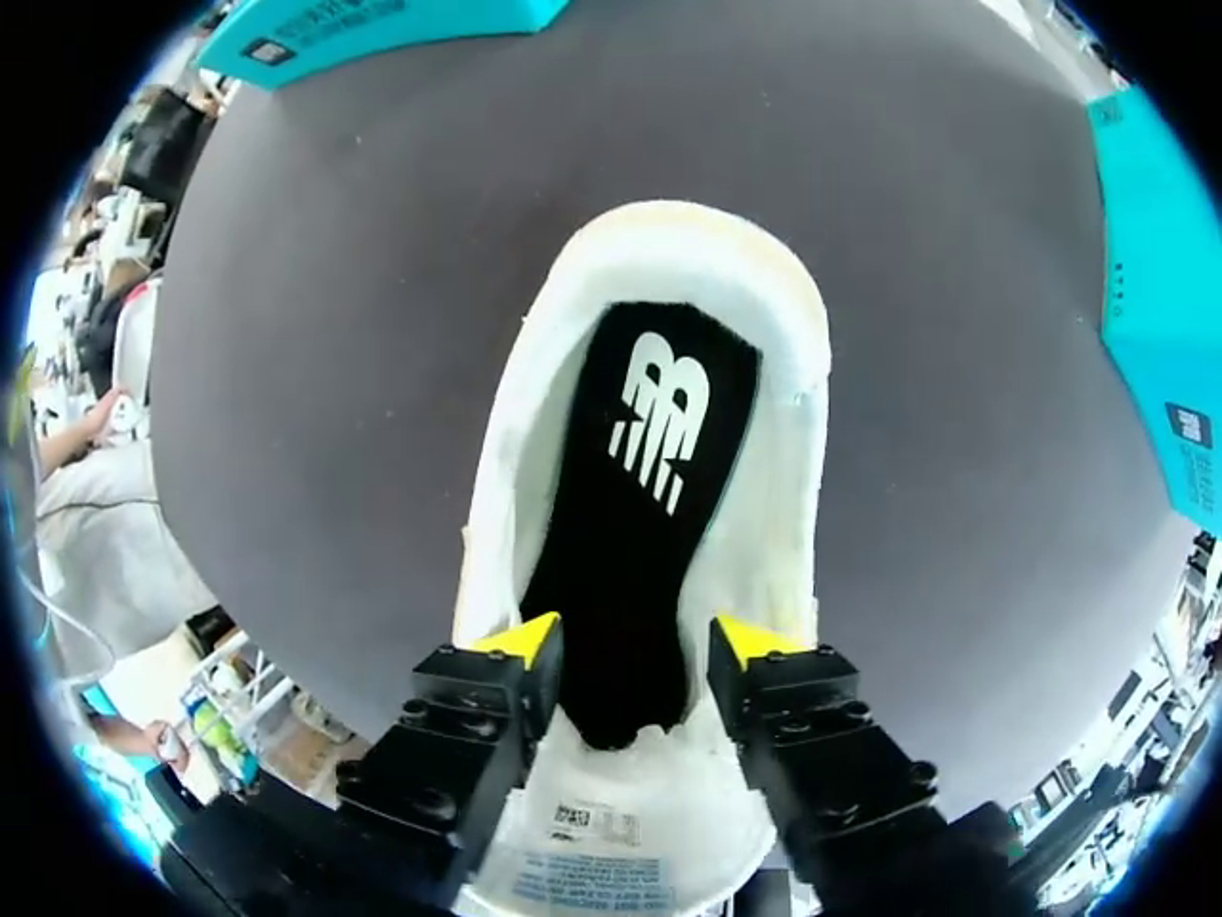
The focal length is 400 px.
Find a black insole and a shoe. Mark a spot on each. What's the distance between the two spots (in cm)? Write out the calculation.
Black insole: pixel (663, 396), depth ≈ 13.1 cm
Shoe: pixel (646, 495), depth ≈ 14.3 cm
Gap across the image ≈ 3.4 cm
Depth gap = 14.3 - 13.1 = 1.2 cm
Total distance = √(gap across the image² + depth gap²) = √(3.4² + 1.2²) = 3.6 cm
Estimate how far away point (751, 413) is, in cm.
12.4
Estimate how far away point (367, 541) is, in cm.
21.7
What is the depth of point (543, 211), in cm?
15.5
